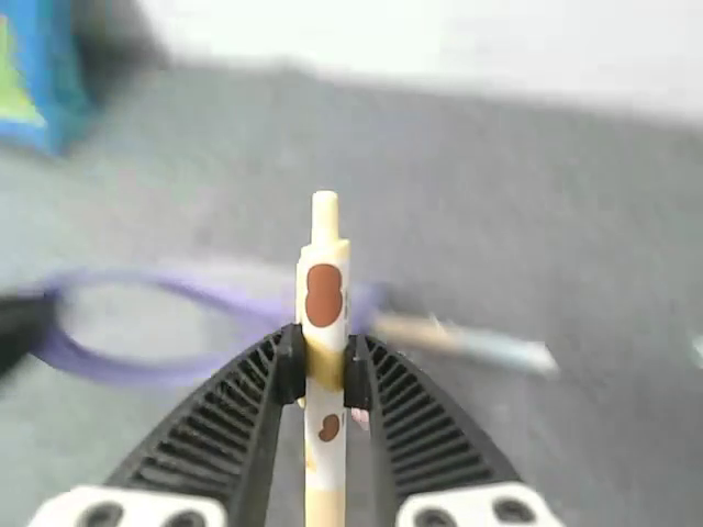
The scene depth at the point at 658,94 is 42 centimetres.
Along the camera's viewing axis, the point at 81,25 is 57 centimetres out.
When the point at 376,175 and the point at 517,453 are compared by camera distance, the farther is the point at 376,175.
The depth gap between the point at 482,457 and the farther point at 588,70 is 34 centimetres.
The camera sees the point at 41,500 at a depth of 33 centimetres.
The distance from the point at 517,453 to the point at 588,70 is 32 centimetres.
